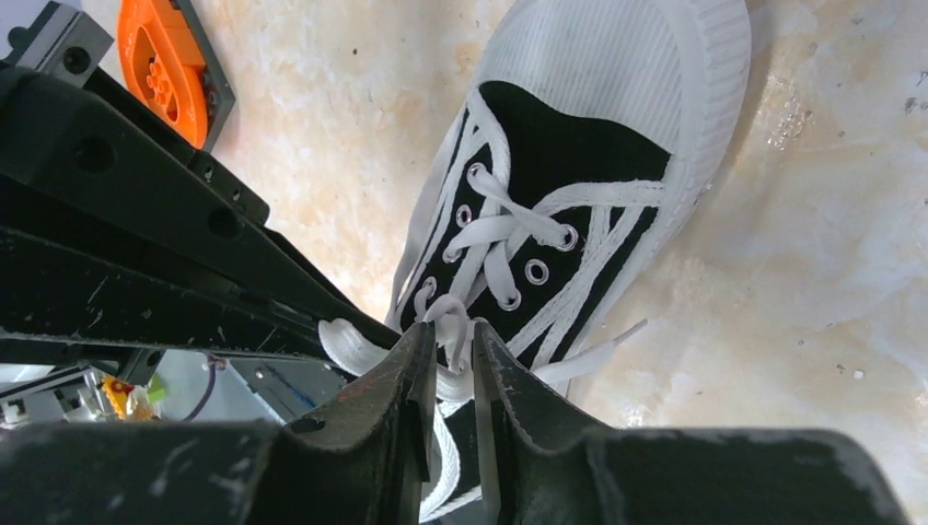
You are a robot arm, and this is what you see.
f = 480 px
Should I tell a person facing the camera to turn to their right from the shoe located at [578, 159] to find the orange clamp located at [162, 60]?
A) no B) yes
B)
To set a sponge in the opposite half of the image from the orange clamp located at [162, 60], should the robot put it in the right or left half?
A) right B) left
A)
